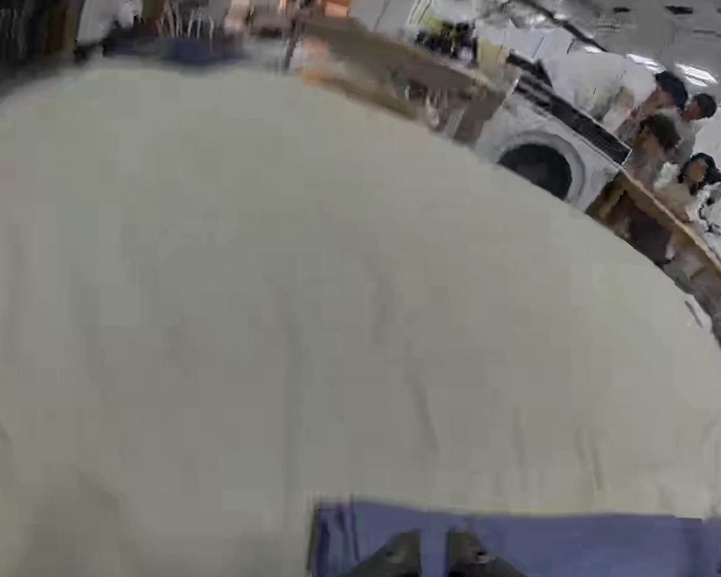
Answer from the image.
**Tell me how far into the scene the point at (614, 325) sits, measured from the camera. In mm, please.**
426 millimeters.

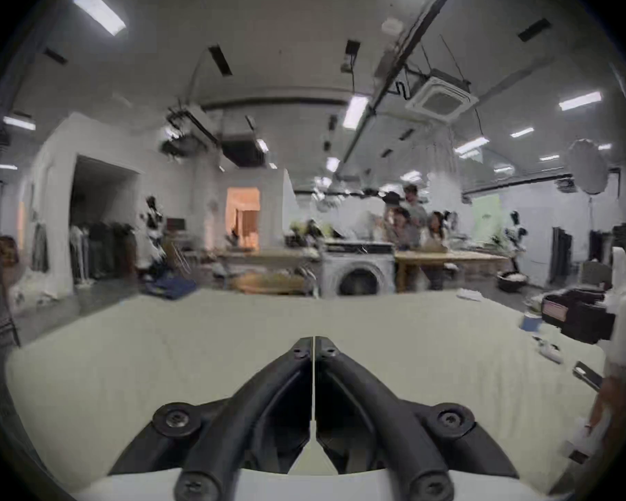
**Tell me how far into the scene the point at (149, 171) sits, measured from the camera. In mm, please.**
3519 millimeters.

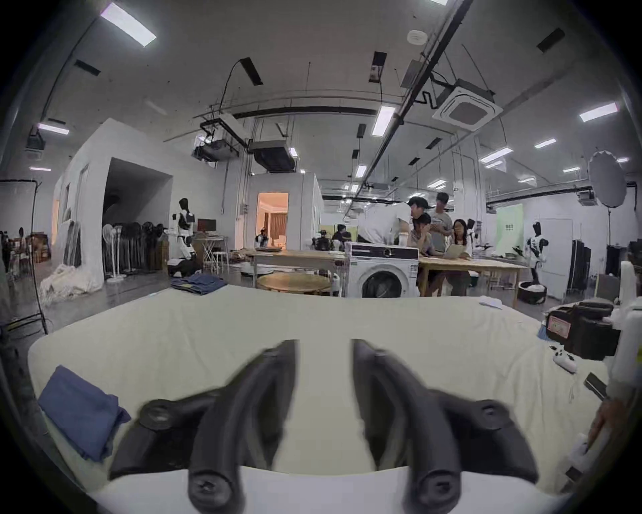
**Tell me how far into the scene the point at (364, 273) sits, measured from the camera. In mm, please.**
1472 millimeters.

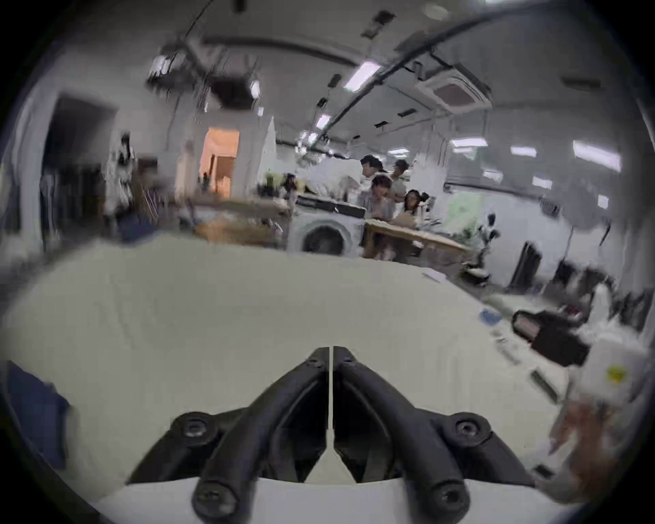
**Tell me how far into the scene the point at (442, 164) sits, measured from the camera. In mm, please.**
5657 millimeters.

